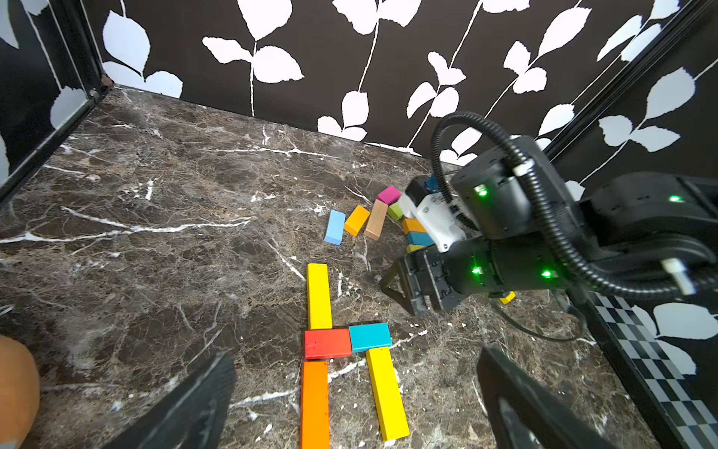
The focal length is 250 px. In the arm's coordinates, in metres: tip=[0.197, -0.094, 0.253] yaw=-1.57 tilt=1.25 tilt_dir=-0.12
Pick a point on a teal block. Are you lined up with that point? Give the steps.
Teal block: at (370, 335)
Going straight down, the gripper lands at: (274, 431)
Gap right in the picture: about 0.106 m
Gap up in the picture: about 0.099 m
Picture right, in the arm's axes = (cos(yaw), sin(yaw)) = (cos(-1.57), sin(-1.57)) = (0.001, -1.000)
Picture up, in the arm's axes = (-sin(yaw), cos(yaw)) = (1.000, 0.001)
Move = gap right * picture right + gap up * picture up = 0.106 * (0.001, -1.000) + 0.099 * (1.000, 0.001) = (0.099, -0.106) m
Goal = tip + move = (0.197, -0.094) + (0.099, -0.106) = (0.296, -0.200) m
Length of the move = sqrt(0.099^2 + (-0.106)^2) = 0.145 m
Lined up (within 0.02 m)? 0.145 >= 0.02, so no
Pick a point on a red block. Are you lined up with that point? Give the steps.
Red block: at (327, 343)
Going straight down, the gripper lands at: (274, 431)
Gap right in the picture: about 0.047 m
Gap up in the picture: about 0.083 m
Picture right, in the arm's axes = (cos(yaw), sin(yaw)) = (cos(-1.57), sin(-1.57)) = (0.001, -1.000)
Picture up, in the arm's axes = (-sin(yaw), cos(yaw)) = (1.000, 0.001)
Move = gap right * picture right + gap up * picture up = 0.047 * (0.001, -1.000) + 0.083 * (1.000, 0.001) = (0.083, -0.047) m
Goal = tip + move = (0.197, -0.094) + (0.083, -0.047) = (0.280, -0.141) m
Length of the move = sqrt(0.083^2 + (-0.047)^2) = 0.095 m
Lined up (within 0.02 m)? 0.095 >= 0.02, so no
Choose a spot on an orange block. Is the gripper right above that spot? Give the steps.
Orange block: at (315, 384)
Going straight down, the gripper lands at: (274, 431)
Gap right in the picture: about 0.036 m
Gap up in the picture: about 0.040 m
Picture right, in the arm's axes = (cos(yaw), sin(yaw)) = (cos(-1.57), sin(-1.57)) = (0.001, -1.000)
Picture up, in the arm's axes = (-sin(yaw), cos(yaw)) = (1.000, 0.001)
Move = gap right * picture right + gap up * picture up = 0.036 * (0.001, -1.000) + 0.040 * (1.000, 0.001) = (0.040, -0.036) m
Goal = tip + move = (0.197, -0.094) + (0.040, -0.036) = (0.237, -0.130) m
Length of the move = sqrt(0.040^2 + (-0.036)^2) = 0.054 m
Lined up (within 0.02 m)? 0.054 >= 0.02, so no
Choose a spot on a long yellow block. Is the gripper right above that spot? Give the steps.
Long yellow block: at (318, 272)
Going straight down, the gripper lands at: (274, 431)
Gap right in the picture: about 0.025 m
Gap up in the picture: about 0.175 m
Picture right, in the arm's axes = (cos(yaw), sin(yaw)) = (cos(-1.57), sin(-1.57)) = (0.001, -1.000)
Picture up, in the arm's axes = (-sin(yaw), cos(yaw)) = (1.000, 0.001)
Move = gap right * picture right + gap up * picture up = 0.025 * (0.001, -1.000) + 0.175 * (1.000, 0.001) = (0.175, -0.025) m
Goal = tip + move = (0.197, -0.094) + (0.175, -0.025) = (0.372, -0.119) m
Length of the move = sqrt(0.175^2 + (-0.025)^2) = 0.177 m
Lined up (within 0.02 m)? 0.177 >= 0.02, so no
